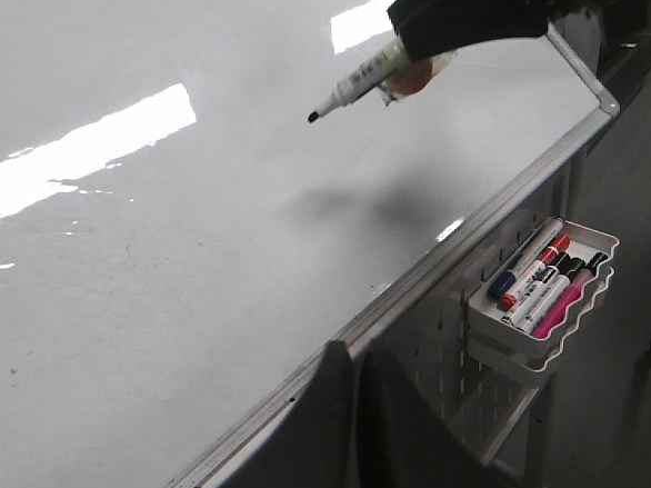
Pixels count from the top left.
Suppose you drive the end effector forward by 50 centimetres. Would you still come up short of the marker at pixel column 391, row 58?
no

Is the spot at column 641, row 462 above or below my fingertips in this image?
below

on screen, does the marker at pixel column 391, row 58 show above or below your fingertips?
above

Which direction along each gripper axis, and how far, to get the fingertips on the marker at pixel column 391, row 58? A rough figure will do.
right: 2 centimetres, up: 5 centimetres and forward: 21 centimetres

